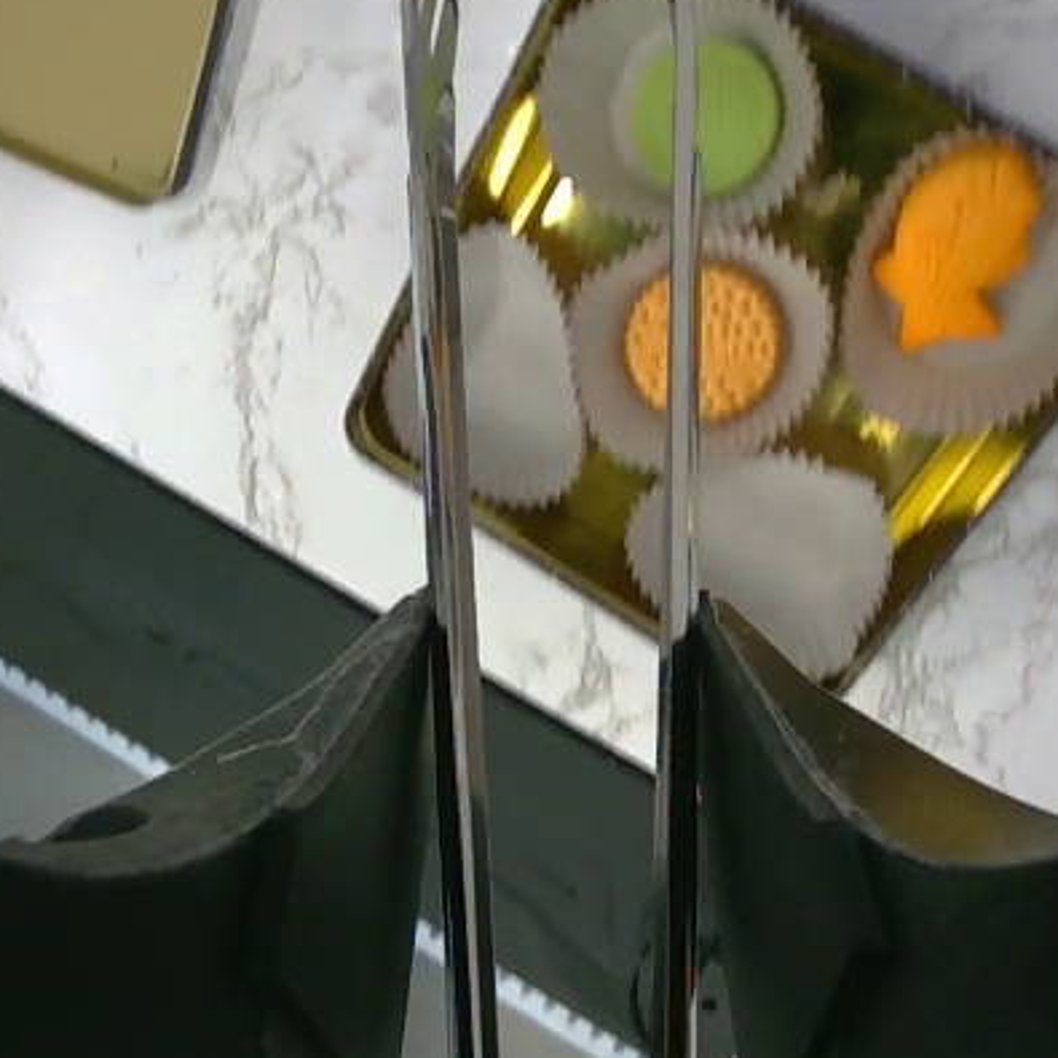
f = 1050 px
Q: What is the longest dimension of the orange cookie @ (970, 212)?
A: Approximately 5.9 cm.
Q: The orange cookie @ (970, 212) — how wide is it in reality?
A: Approximately 3.6 cm.
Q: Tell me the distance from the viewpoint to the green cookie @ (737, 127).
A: Approximately 29.4 cm.
